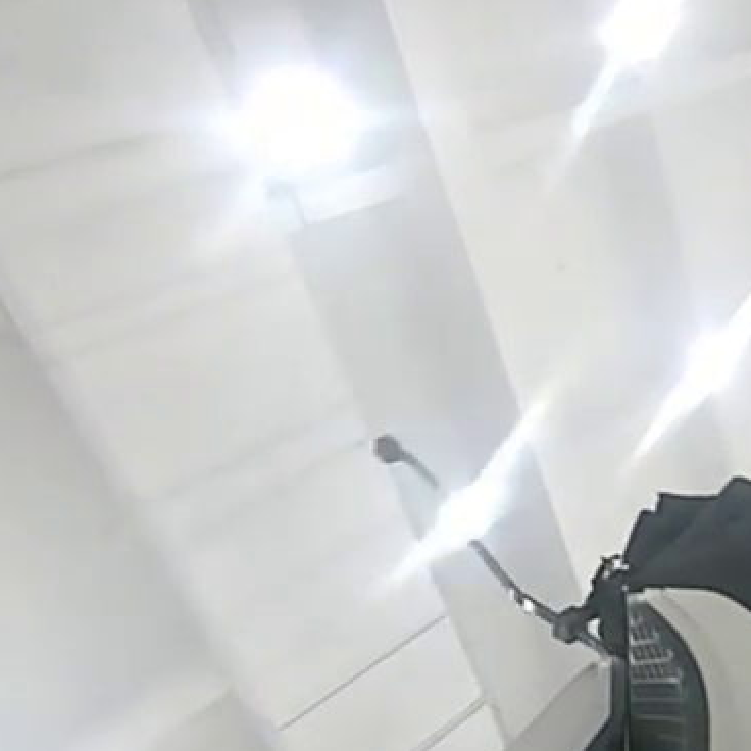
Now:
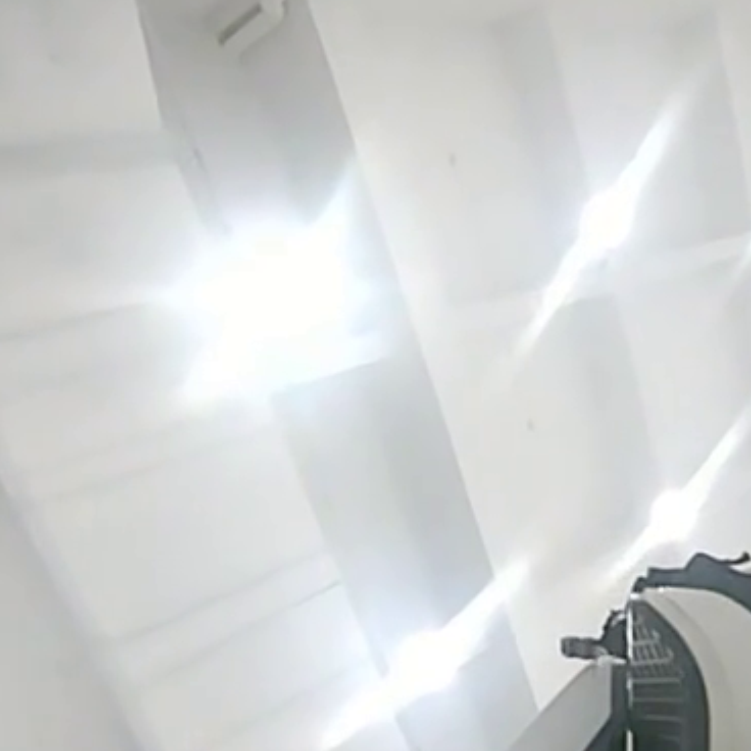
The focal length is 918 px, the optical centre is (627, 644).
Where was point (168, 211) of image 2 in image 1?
[166, 25]
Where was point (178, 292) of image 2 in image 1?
[183, 121]
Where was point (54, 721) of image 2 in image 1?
[96, 580]
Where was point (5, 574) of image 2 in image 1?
[33, 432]
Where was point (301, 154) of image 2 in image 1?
out of view
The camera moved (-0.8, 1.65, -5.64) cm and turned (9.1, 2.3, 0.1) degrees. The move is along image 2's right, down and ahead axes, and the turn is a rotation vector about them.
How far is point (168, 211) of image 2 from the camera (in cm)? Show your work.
Same point in image 1: (166, 25)
Lens distortion: small
Corrected for the turn = (166, 25) rotated by (-9.1, -2.3, -0.1) degrees = (161, 209)
Disparity in x = 161 - 168 = -7 px, too small to triangulate
Depth by eye ≈ 471.2 cm
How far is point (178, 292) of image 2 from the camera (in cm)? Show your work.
Same point in image 1: (183, 121)
Lens distortion: small
Corrected for the turn = (183, 121) rotated by (-9.1, -2.3, -0.1) degrees = (170, 292)
Disparity in x = 170 - 178 = -8 px, too small to triangulate
Depth by eye ≈ 480.1 cm
